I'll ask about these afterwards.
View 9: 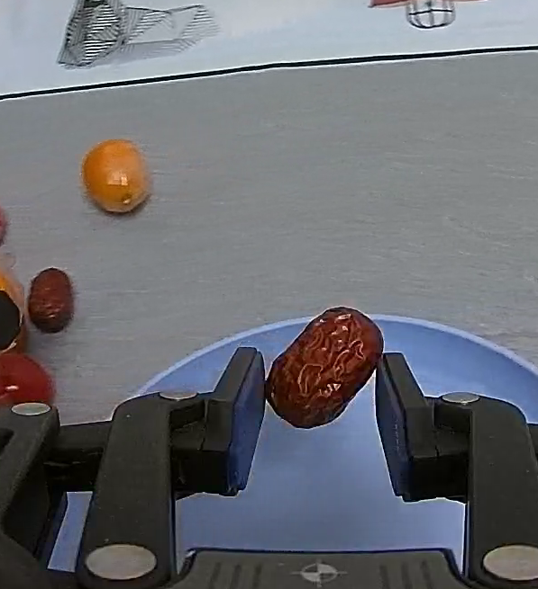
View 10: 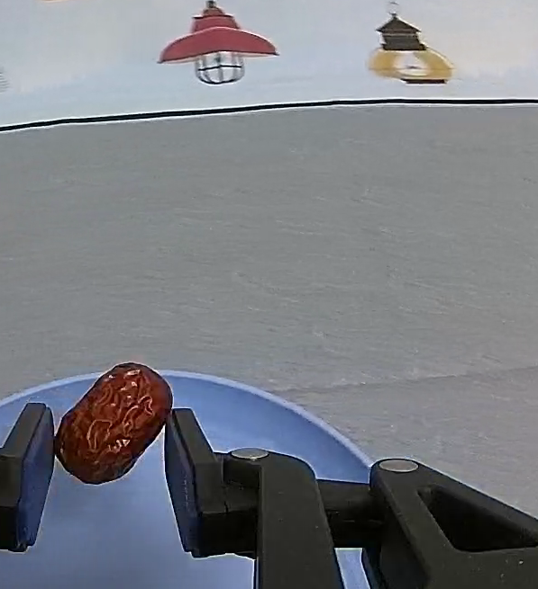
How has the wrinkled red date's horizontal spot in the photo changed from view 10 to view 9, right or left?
right

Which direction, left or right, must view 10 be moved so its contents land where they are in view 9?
right

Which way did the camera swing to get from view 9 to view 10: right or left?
right

